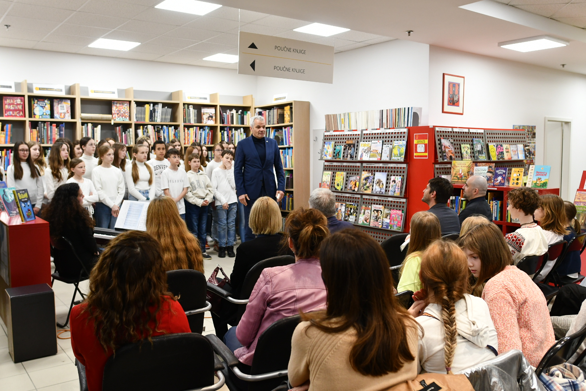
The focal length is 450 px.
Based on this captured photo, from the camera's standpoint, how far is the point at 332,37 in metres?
6.63

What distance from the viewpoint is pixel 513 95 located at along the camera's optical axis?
7.20 meters

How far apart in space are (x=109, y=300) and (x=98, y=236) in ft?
8.46

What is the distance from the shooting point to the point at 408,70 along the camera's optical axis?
6.45 m

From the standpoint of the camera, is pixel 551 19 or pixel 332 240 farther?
pixel 551 19

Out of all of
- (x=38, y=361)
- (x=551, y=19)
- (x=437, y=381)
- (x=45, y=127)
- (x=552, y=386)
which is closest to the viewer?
(x=437, y=381)

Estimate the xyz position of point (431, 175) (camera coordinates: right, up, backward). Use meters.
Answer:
(1.68, 0.24, -5.47)

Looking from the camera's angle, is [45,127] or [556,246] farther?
[45,127]

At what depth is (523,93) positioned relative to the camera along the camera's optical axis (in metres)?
7.41

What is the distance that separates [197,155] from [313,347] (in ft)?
17.3

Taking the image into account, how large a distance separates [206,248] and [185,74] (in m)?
3.84

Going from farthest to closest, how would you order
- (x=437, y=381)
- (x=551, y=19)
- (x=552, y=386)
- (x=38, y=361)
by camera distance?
(x=551, y=19)
(x=38, y=361)
(x=552, y=386)
(x=437, y=381)

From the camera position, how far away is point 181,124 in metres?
8.46

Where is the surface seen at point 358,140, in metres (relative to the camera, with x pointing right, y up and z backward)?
(0.92, 0.77, -6.32)

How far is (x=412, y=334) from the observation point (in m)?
1.29

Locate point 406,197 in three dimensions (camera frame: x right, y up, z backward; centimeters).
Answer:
(145, -3, -578)

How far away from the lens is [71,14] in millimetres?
5641

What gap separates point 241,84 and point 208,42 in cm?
242

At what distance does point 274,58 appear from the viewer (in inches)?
187

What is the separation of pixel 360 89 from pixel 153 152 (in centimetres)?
371

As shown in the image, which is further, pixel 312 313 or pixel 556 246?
pixel 556 246

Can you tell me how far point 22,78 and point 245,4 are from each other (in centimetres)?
507

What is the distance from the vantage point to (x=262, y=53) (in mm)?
4668
